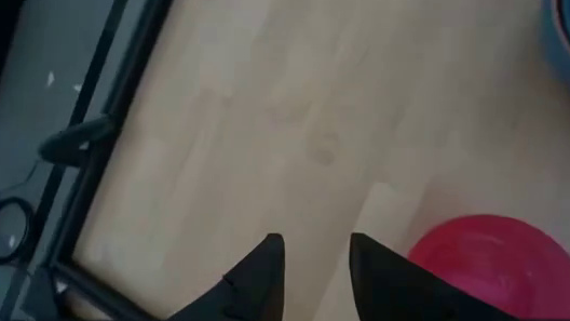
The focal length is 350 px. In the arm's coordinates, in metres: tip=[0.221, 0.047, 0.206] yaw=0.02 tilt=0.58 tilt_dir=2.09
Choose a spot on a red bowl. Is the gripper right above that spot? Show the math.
Red bowl: at (497, 267)
Where the gripper would land: (373, 247)
Gap right in the image ≈ 0.097 m
Gap up in the image ≈ -0.017 m
Image right, in the arm's axes = (cos(yaw), sin(yaw)) = (cos(0.02), sin(0.02)) = (1.000, 0.020)
Image up, in the arm's axes = (-sin(yaw), cos(yaw)) = (-0.020, 1.000)
Move = gap right × image right + gap up × image up = 0.097 × (1.000, 0.020) + (-0.017) × (-0.020, 1.000) = (0.097, -0.015) m
New position = tip + move = (0.221, 0.047) + (0.097, -0.015) = (0.318, 0.032) m
Length of the move = √(0.097² + (-0.015)²) = 0.098 m
Lined up (within 0.02 m)? 0.098 ≥ 0.02, so no
